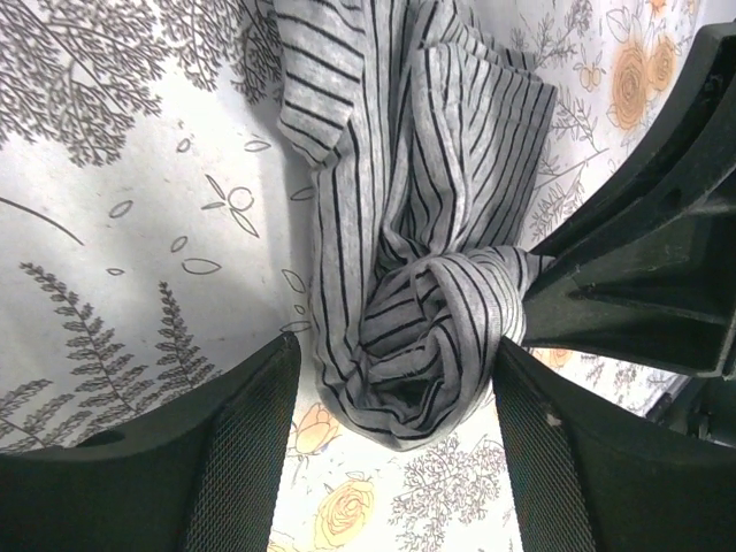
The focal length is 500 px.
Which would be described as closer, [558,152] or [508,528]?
[558,152]

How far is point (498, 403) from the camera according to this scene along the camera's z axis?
13.5 cm

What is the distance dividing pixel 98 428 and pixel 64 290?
3.5 centimetres

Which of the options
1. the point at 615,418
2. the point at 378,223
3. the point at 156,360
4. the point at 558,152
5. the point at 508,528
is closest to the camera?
the point at 615,418

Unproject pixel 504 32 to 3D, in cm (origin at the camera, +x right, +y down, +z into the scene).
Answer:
(5.3, -9.4, 18.8)

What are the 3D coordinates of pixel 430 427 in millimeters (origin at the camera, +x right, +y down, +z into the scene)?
(18, 43, 139)

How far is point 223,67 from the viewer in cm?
12.7

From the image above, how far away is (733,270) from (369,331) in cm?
11.0

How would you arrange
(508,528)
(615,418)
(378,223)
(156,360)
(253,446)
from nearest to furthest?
1. (615,418)
2. (253,446)
3. (156,360)
4. (378,223)
5. (508,528)

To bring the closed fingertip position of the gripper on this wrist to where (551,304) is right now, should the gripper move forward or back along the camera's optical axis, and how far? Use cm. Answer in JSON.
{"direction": "forward", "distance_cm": 2.0}

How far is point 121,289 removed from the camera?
12.2 centimetres

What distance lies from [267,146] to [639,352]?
14.1 centimetres

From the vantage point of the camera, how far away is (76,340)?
118 millimetres

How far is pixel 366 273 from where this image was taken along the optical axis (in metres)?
0.152

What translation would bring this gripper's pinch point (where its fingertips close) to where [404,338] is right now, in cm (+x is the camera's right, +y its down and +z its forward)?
(0.3, -0.1, 0.2)

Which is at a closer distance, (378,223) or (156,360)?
(156,360)

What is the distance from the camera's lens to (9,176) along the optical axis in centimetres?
10.5

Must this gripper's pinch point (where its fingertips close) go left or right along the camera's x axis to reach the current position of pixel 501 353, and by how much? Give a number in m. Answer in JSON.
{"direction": "right", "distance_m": 0.028}

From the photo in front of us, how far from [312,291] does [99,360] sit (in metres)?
0.058

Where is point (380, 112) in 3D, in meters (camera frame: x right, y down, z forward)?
(0.004, -0.048, 0.146)

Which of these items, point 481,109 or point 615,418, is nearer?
point 615,418

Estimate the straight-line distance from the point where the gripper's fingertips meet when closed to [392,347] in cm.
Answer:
0.5

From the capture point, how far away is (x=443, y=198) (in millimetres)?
159

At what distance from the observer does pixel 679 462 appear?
4.9 centimetres

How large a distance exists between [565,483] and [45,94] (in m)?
0.126

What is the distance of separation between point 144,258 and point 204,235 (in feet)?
0.051

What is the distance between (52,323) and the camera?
11.4 cm
